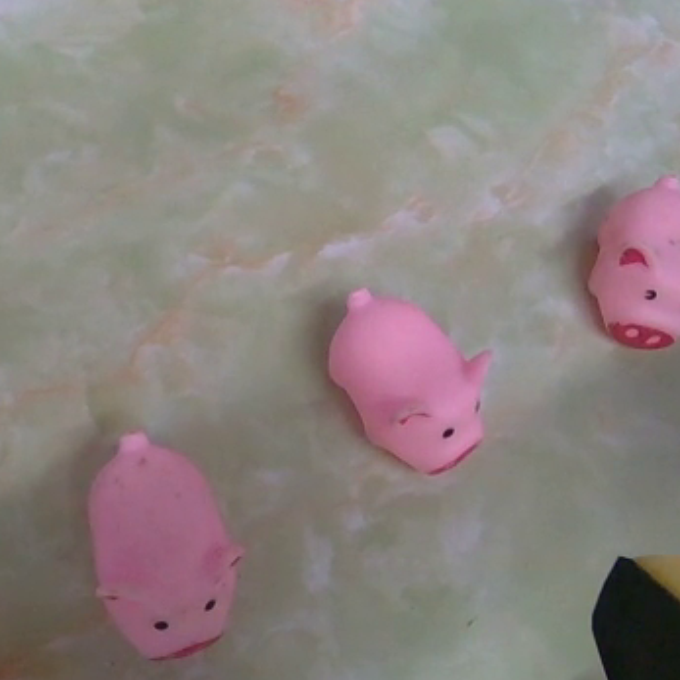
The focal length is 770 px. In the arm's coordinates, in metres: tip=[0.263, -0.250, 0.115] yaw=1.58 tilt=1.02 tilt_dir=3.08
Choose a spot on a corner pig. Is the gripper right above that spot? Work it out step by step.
Corner pig: pixel (653, 279)
Going straight down, the gripper lands at: (208, 622)
Offset right in the image: about 0.119 m
Offset up in the image: about 0.090 m
Image right, in the arm's axes = (cos(yaw), sin(yaw)) = (cos(1.58), sin(1.58)) = (-0.009, 1.000)
Image up, in the arm's axes = (-sin(yaw), cos(yaw)) = (-1.000, -0.009)
Move = offset right * image right + offset up * image up = 0.119 * (-0.009, 1.000) + 0.090 * (-1.000, -0.009) = (-0.091, 0.118) m
New position = tip + move = (0.263, -0.250) + (-0.091, 0.118) = (0.172, -0.132) m
Length of the move = sqrt((-0.091)^2 + 0.118^2) = 0.149 m
Lined up (within 0.02 m)? 0.149 >= 0.02, so no
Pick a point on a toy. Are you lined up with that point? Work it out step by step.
Toy: pixel (414, 390)
Going straight down, the gripper lands at: (208, 622)
Offset right in the image: about 0.048 m
Offset up in the image: about 0.054 m
Image right, in the arm's axes = (cos(yaw), sin(yaw)) = (cos(1.58), sin(1.58)) = (-0.009, 1.000)
Image up, in the arm's axes = (-sin(yaw), cos(yaw)) = (-1.000, -0.009)
Move = offset right * image right + offset up * image up = 0.048 * (-0.009, 1.000) + 0.054 * (-1.000, -0.009) = (-0.054, 0.048) m
New position = tip + move = (0.263, -0.250) + (-0.054, 0.048) = (0.209, -0.202) m
Length of the move = sqrt((-0.054)^2 + 0.048^2) = 0.072 m
Lined up (within 0.02 m)? 0.072 >= 0.02, so no
